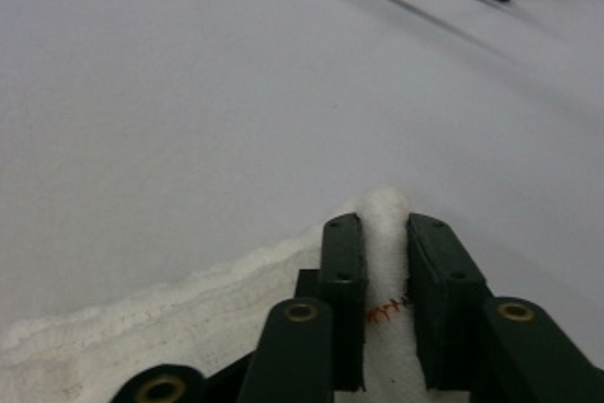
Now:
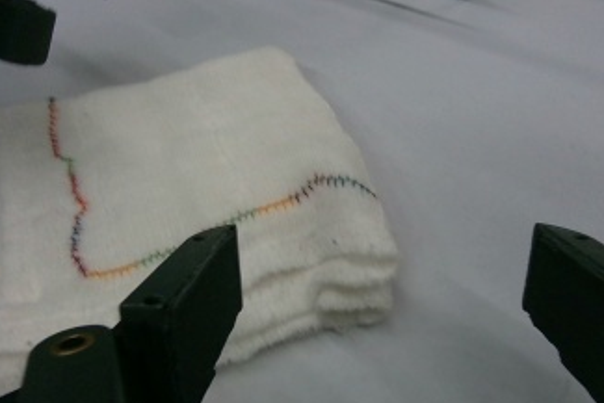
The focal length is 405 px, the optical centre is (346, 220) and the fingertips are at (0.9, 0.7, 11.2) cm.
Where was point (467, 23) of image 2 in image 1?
[491, 44]
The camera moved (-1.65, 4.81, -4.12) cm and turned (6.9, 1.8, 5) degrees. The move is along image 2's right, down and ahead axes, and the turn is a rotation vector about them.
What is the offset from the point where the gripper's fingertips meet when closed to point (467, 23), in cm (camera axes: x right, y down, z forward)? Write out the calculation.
Same point in image 1: (491, 44)
Lens distortion: small
Without the rotation = (491, 44) rotated by (-6.9, -1.8, -5) degrees = (458, 90)
Shift in y = 90 - 23 = 67 px
Pixels from centre = 90 - 220 = -130 px
Depth = (focal length · move down - pixels from centre · move ahead) / shift = (405 · 4.81 - (-130) · (-4.12)) / 67 = (1948.05 - 535.6) / 67 = 1412.45 / 67 = 21.1 cm
Right of the camera = (x - centre x) · depth / focal length = (467 - 346) · 21.1 / 405 = 6.3 cm
Down from the camera = (y - centre y) · depth / focal length = (23 - 220) · 21.1 / 405 = -10.3 cm
Offset = (right, down, depth) - fingertips = (6.3, -10.3, 21.1) - (0.9, 0.7, 11.2) = (5.4, -11.0, 9.9) cm
Is that point where the fingertips would close? no
